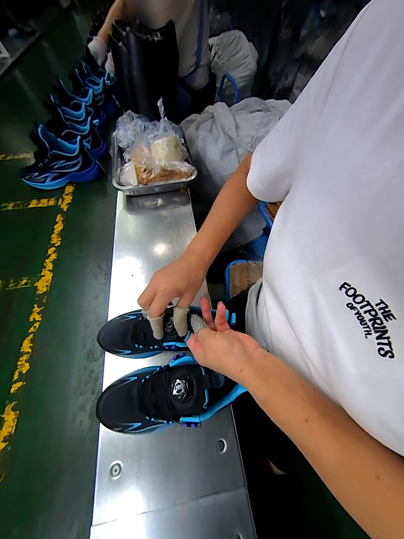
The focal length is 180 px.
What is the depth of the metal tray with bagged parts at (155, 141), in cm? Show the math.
Edge pixels: (161, 98), (160, 192)
Real span ≈ 31.7 cm
Apparent span = √((161 − 160)² + (192 − 98)²) = 94 px
Distance from the camera = focal length × real span ÷ apparent span = 180 × 31.7 ÷ 94 = 60.7 cm
